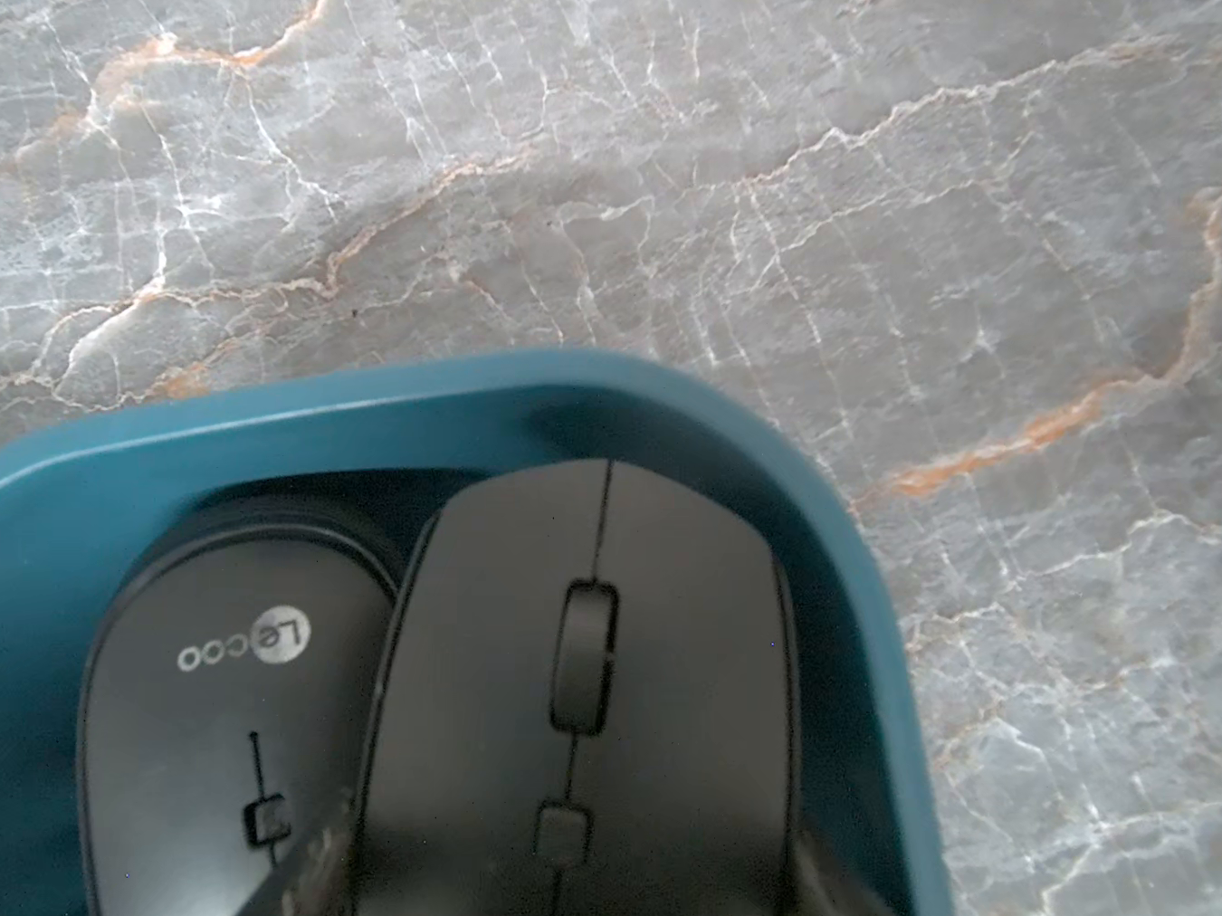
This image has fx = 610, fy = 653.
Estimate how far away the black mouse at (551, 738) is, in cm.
7.5
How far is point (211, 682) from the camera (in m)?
0.101
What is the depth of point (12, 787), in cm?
11.3
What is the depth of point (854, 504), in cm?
15.1
